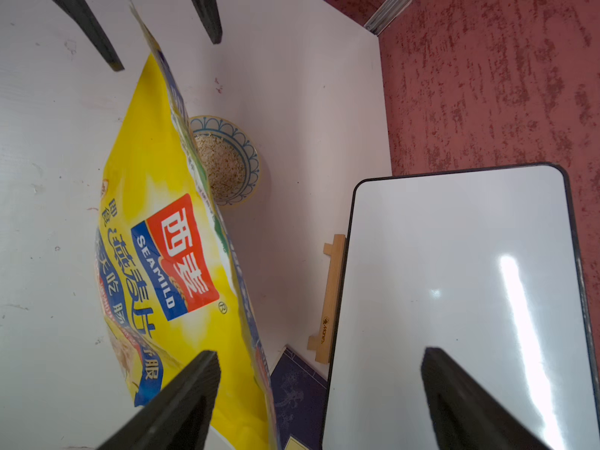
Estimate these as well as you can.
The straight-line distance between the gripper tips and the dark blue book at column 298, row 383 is 35.8 cm.
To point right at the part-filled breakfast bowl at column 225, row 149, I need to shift 13.8 cm to the left and 1.0 cm up.
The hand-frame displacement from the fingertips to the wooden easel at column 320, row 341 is 0.2 cm to the right, 24.0 cm down and 20.7 cm forward.
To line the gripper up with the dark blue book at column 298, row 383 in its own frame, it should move 3.3 cm to the left and 30.4 cm down.
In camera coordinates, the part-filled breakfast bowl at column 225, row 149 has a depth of 37.0 cm.
